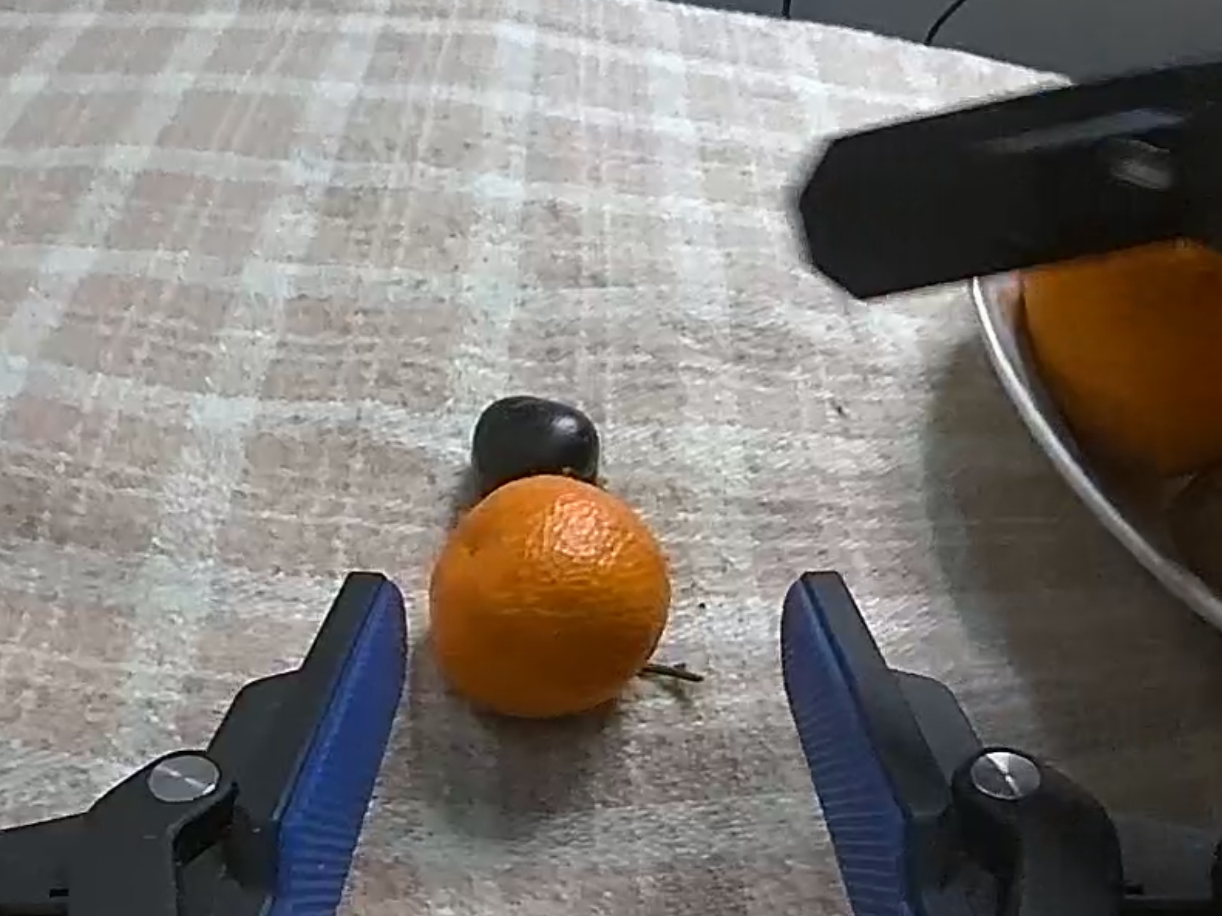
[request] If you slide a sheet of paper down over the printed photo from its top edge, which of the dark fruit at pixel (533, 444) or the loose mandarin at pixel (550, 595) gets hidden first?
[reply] the dark fruit
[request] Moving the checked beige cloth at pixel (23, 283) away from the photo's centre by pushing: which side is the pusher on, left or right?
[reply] right
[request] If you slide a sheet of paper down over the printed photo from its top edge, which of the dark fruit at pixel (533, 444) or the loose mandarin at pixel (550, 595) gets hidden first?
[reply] the dark fruit
